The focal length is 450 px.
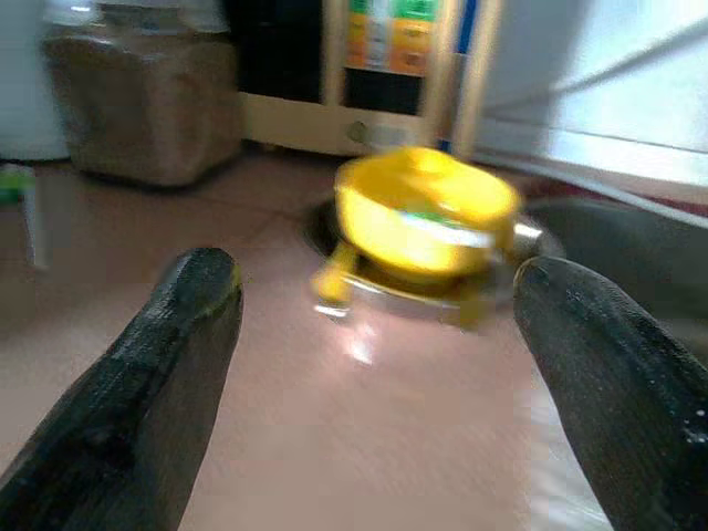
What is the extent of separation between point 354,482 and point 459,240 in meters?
0.12

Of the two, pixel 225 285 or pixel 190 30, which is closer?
pixel 225 285

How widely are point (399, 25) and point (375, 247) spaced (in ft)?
0.67

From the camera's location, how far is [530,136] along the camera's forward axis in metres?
0.53

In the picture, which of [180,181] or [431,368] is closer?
[431,368]

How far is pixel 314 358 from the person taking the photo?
22.8 cm

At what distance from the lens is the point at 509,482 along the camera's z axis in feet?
0.58

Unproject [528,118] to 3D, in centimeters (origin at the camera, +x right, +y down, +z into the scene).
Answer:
(19.7, -17.1, 52.1)

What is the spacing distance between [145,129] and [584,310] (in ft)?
1.10

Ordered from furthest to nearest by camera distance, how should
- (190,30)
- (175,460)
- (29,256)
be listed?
1. (190,30)
2. (29,256)
3. (175,460)

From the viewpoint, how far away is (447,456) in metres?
0.19

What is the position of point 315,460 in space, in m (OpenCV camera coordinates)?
(-0.017, 0.079, 0.180)

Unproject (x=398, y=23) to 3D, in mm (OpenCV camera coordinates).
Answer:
(32, -191, 352)

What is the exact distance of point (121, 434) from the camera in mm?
55

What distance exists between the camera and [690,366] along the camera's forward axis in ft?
0.21

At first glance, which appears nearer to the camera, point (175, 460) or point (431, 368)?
point (175, 460)

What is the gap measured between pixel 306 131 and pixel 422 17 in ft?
0.45

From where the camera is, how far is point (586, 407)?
0.252 feet

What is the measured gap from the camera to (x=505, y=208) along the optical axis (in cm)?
26.9

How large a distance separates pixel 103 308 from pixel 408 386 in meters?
0.17

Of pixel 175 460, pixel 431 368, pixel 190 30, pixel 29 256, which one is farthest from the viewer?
pixel 190 30

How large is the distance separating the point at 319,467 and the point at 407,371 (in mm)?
69

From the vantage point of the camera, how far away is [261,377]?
215 millimetres
